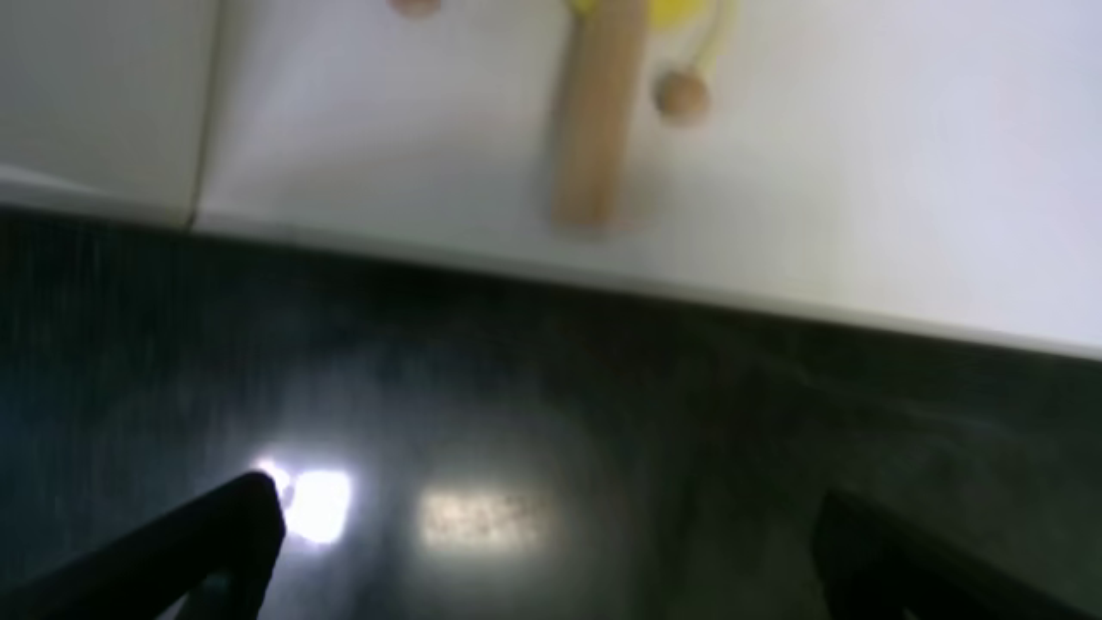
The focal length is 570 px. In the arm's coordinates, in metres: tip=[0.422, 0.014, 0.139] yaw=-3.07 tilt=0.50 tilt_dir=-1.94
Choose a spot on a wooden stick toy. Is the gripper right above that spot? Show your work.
Wooden stick toy: at (594, 121)
Spot straight below the gripper: (477, 374)
Gap right in the picture ≈ 0.016 m
Gap up in the picture ≈ 0.075 m
Picture right, in the arm's axes = (cos(yaw), sin(yaw)) = (cos(-3.07), sin(-3.07)) = (-0.997, -0.072)
Picture up, in the arm's axes = (-sin(yaw), cos(yaw)) = (0.072, -0.997)
Move = gap right · picture right + gap up · picture up = 0.016 · (-0.997, -0.072) + 0.075 · (0.072, -0.997) = (-0.011, -0.076) m
New position = tip + move = (0.422, 0.014) + (-0.011, -0.076) = (0.411, -0.062) m
Distance to move = √((-0.011)² + (-0.076)²) = 0.077 m
Lined up (within 0.02 m)? 0.077 ≥ 0.02, so no
